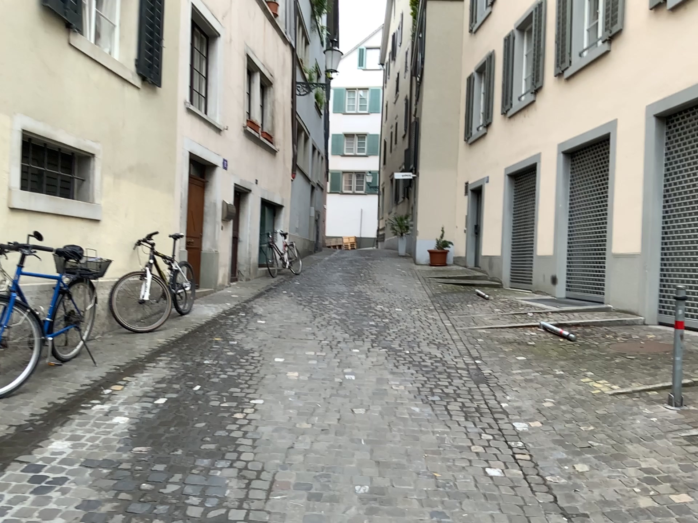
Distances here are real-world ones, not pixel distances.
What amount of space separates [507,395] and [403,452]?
1.44 metres

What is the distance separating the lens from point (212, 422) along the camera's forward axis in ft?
12.2

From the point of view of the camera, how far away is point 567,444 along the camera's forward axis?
11.6 ft

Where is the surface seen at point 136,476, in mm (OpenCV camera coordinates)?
(-1041, 1082, 2922)

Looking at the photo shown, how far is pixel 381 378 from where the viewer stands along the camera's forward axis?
489cm

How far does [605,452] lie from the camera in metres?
3.40

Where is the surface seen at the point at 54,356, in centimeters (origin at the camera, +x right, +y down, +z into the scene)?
(-244, 80, 491)

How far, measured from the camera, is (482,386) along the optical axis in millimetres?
4703

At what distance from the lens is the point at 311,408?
4.05 m

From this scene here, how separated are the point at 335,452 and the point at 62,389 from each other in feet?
7.07

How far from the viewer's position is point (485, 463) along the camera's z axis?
326 centimetres

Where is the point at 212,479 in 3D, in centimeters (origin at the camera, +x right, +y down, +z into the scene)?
(-66, 110, 293)

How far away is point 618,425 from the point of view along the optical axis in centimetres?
379

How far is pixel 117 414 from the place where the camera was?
3.78 meters
